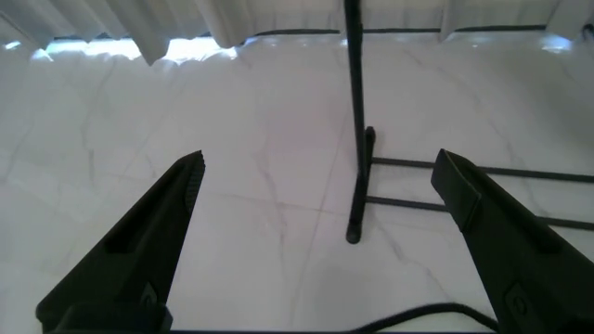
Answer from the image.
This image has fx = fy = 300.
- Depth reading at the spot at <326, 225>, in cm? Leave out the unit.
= 89.2
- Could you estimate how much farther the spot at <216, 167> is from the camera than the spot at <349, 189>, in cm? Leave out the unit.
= 15.0
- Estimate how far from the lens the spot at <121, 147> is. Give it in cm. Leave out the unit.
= 123.8
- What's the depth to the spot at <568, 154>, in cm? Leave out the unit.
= 87.3
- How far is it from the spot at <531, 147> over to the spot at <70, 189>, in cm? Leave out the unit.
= 161.2
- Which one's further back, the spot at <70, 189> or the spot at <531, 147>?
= spot at <70, 189>
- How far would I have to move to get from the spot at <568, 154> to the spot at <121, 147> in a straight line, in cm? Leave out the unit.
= 155.4
